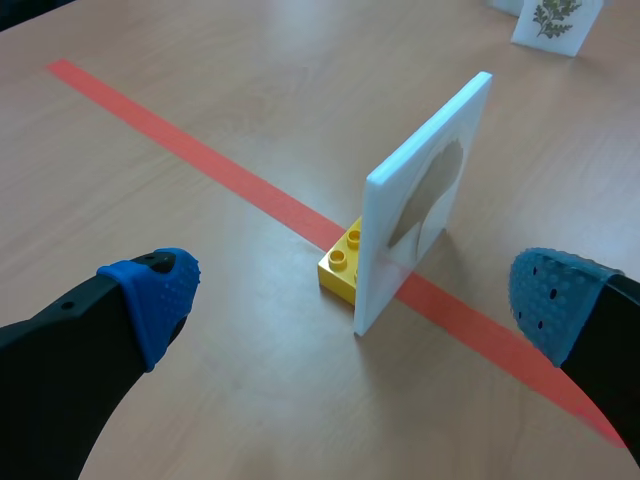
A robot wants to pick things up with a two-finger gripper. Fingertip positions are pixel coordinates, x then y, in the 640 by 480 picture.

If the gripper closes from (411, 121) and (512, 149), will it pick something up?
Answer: Yes

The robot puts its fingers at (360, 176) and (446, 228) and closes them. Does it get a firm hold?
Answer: Yes

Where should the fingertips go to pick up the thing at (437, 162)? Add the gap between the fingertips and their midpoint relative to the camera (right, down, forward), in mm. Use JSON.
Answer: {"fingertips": [[394, 143], [473, 200]], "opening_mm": 43, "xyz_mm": [45, -32, 164]}

